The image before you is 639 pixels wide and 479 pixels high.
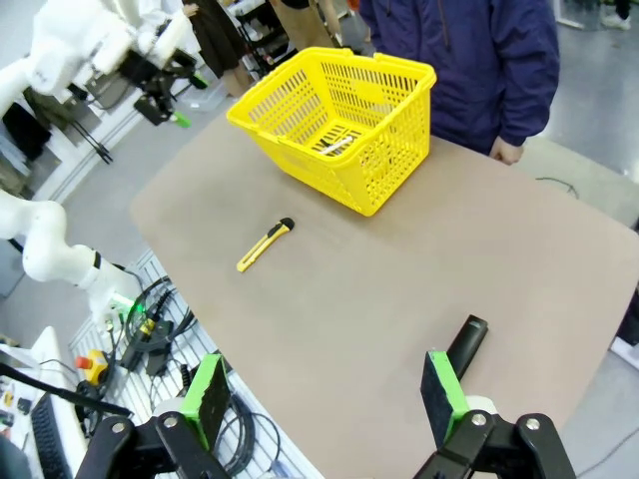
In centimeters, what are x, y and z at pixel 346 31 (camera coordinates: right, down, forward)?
(26.3, -208.2, 305.8)

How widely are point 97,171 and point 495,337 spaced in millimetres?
4246

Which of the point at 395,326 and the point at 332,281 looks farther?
the point at 332,281

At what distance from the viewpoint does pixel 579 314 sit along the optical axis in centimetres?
42.3

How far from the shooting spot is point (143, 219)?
0.961 m

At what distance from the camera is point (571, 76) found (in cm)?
181.8

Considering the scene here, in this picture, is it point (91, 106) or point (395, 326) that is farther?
point (91, 106)

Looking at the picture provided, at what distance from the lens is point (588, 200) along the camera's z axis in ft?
4.570

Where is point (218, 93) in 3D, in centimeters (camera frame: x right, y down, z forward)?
(-93.8, -143.1, 306.5)

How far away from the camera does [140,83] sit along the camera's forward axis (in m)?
0.487

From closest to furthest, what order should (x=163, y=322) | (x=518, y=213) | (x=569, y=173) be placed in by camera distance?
(x=518, y=213)
(x=163, y=322)
(x=569, y=173)

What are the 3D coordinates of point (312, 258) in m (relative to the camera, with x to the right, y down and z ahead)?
(-0.014, 0.020, 0.656)

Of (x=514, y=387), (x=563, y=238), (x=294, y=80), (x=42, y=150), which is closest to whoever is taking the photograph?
(x=514, y=387)

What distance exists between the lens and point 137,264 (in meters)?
1.077

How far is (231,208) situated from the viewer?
32.40 inches

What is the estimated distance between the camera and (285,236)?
0.712m

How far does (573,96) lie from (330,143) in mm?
1946

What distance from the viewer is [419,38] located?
0.700 m

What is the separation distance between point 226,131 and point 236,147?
4.72 inches

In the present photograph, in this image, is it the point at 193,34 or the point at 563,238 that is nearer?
the point at 563,238

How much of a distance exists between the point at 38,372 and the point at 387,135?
44.19 inches

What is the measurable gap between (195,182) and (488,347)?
0.821m

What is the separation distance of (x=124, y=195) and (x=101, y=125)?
1.298 m
